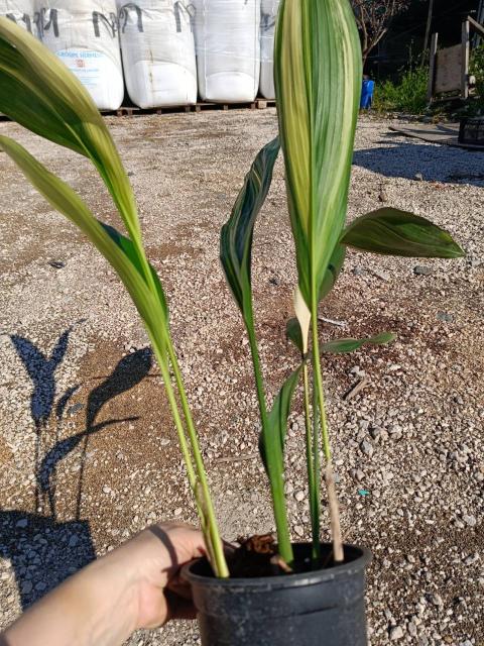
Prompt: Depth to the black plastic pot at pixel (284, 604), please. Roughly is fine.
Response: 58 cm

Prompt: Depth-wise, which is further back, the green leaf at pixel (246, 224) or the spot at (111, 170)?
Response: the green leaf at pixel (246, 224)

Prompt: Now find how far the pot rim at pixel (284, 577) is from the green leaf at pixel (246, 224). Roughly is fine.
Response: 31 cm

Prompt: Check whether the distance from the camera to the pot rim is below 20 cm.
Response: no

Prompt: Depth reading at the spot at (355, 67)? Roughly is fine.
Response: 61 cm

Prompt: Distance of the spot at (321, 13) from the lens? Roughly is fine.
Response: 58 cm

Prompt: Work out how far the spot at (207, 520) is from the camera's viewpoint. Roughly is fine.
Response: 62 cm

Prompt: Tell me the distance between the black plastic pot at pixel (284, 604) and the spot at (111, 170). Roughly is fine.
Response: 37 cm

